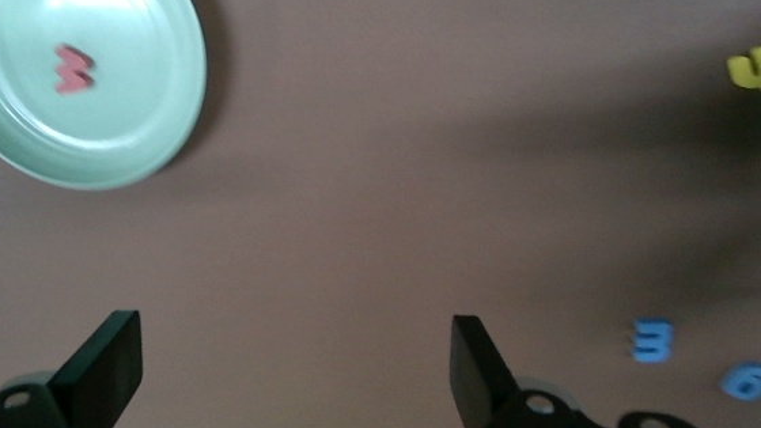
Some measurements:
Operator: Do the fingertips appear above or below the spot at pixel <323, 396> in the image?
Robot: In the image, the fingertips are above the spot at pixel <323, 396>.
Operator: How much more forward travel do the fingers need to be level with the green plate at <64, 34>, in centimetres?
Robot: 22.6 cm more.
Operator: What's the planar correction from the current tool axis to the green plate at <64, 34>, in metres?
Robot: It's 0.183 m to the left and 0.120 m up in the gripper's frame.
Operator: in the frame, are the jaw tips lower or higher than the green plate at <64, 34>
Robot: The jaw tips are lower in the frame.
